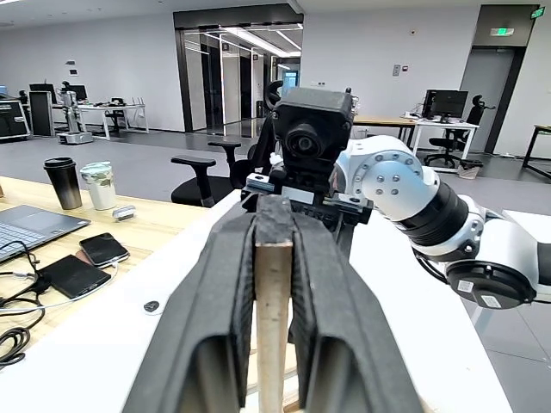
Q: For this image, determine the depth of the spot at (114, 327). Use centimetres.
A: 45.9 cm
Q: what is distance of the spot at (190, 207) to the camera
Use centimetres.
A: 98.0 cm
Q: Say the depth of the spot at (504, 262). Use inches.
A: 9.8 in
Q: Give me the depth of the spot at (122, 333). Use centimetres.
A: 44.9 cm
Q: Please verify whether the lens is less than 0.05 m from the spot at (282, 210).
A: no
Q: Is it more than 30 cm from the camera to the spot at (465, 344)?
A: yes
